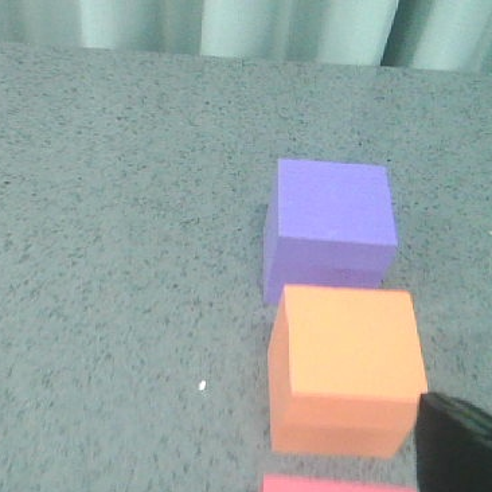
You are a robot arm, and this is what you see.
> Would a gripper starting at the left edge of the image have less or more risk of hitting the orange cube at (344, 367) than one at the right edge? Format: JSON
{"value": "less"}
> Scanning this image left to right, as in English, would you reach the purple cube at (328, 229) after or before the centre? Format: JSON
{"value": "after"}
